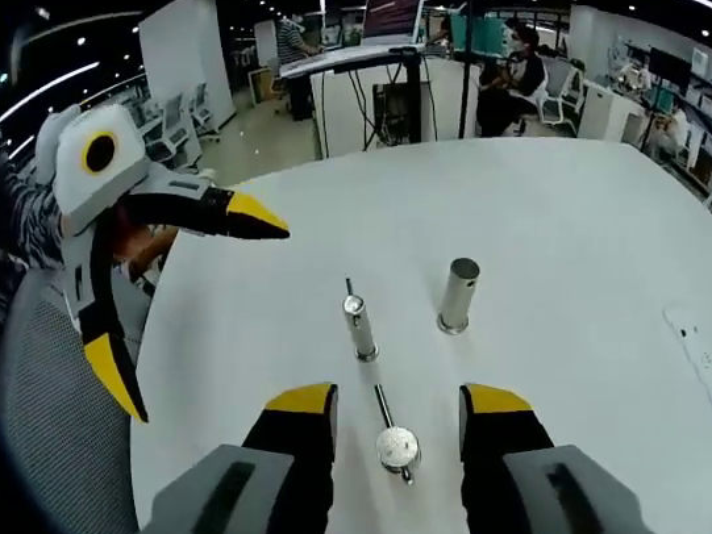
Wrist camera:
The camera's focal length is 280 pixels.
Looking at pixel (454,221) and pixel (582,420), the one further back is pixel (454,221).
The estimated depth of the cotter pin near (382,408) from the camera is 17.4 cm.
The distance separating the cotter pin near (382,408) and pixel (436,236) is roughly 18.4 cm.
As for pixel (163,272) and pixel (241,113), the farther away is pixel (241,113).
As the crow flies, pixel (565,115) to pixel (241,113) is 481.8 cm.
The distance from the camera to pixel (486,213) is 30.3 cm.
